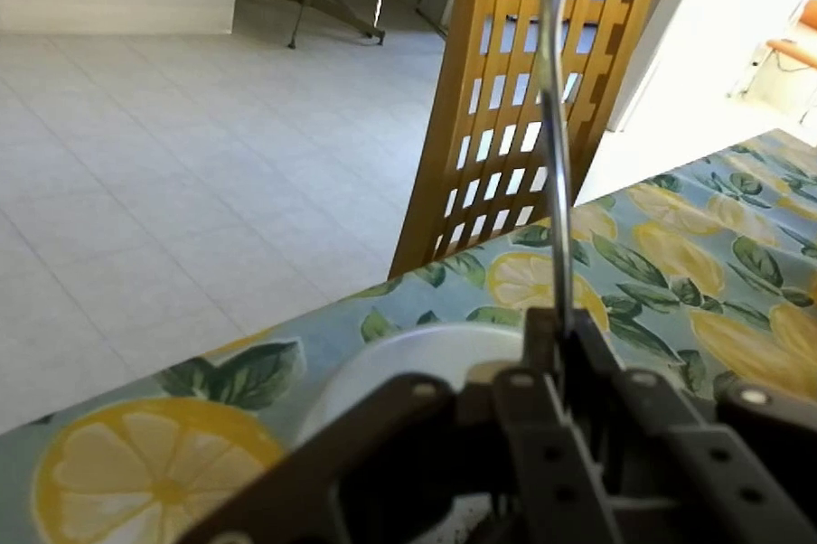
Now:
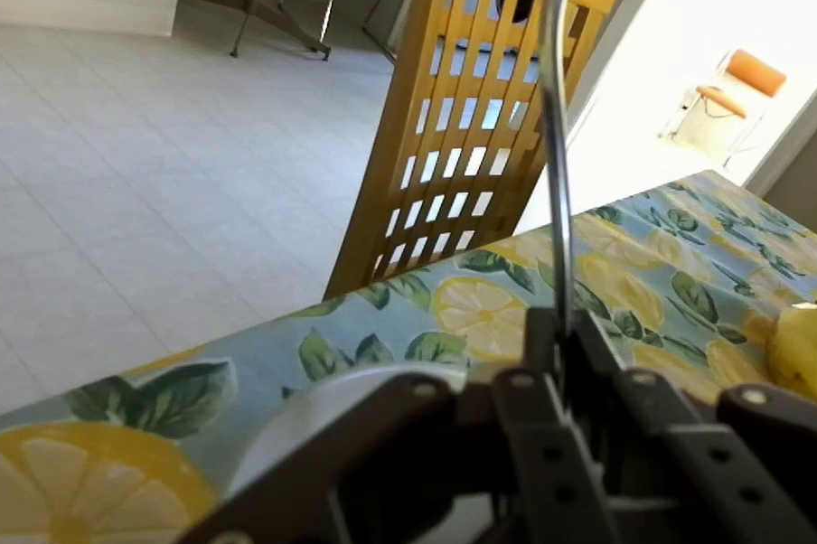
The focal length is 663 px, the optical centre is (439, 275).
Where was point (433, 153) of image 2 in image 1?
[487, 131]
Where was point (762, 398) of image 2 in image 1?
on the gripper
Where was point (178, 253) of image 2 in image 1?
[250, 243]
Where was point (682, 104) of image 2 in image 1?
[752, 60]
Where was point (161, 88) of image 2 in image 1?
[225, 84]
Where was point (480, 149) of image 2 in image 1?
[535, 124]
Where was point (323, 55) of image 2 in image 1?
[377, 40]
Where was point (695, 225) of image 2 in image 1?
[759, 188]
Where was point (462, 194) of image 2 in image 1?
[519, 171]
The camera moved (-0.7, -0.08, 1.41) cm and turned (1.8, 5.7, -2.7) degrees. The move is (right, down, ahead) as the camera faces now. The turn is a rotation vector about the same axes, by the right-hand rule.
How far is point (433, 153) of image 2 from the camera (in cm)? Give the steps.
Same point in image 1: (487, 131)
Lens distortion: small
Corrected for the turn = (487, 131) rotated by (-1.8, -5.7, 2.7) degrees = (427, 154)
Parallax in x = 427 - 433 = -6 px, too small to triangulate
Depth by eye ~ 79.9 cm
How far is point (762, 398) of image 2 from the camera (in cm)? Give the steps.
Same point in image 1: it moves with the camera, so can't triangulate
Depth by eye ~ 11.9 cm
